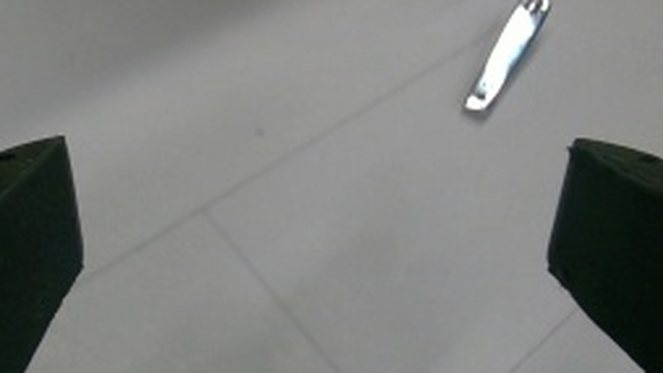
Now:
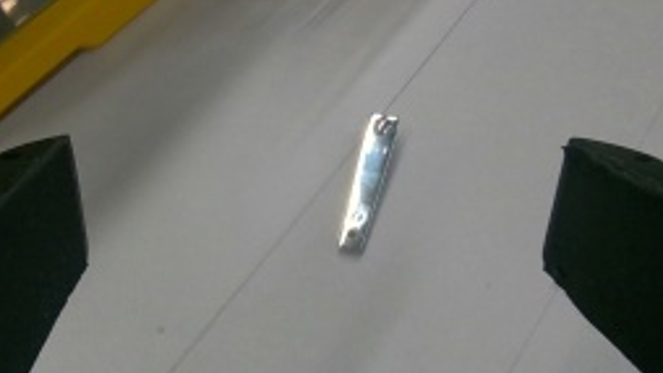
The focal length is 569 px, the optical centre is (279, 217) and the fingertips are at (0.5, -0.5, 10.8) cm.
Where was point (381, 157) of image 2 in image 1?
[526, 36]
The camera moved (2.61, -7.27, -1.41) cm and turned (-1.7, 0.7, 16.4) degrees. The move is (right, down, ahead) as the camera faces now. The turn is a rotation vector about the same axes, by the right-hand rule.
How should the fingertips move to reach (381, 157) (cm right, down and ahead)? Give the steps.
In image 1: (526, 36)
Lens distortion: small
With the camera's turn undone = (526, 36) rotated by (1.7, -0.7, -16.4) degrees = (457, -44)
Parallax in y = -44 - 157 = -201 px
Pixels from centre = -44 - 217 = -261 px
Depth = (focal length * move down - pixels from centre * move ahead) / parallax = (569 * (-7.27) - (-261) * (-1.41)) / (-201) = (-4136.63 - 368.01) / (-201) = -4504.64 / (-201) = 22.4 cm
Right of the camera = (x - centre x) * depth / focal length = (381 - 279) * 22.4 / 569 = 4.0 cm
Down from the camera = (y - centre y) * depth / focal length = (157 - 217) * 22.4 / 569 = -2.4 cm
From the fingertips = (right, down, depth) - fingertips = (4.0, -2.4, 22.4) - (0.5, -0.5, 10.8) = (3.5, -1.9, 11.6) cm
Would closing now pinch that exact spot? no
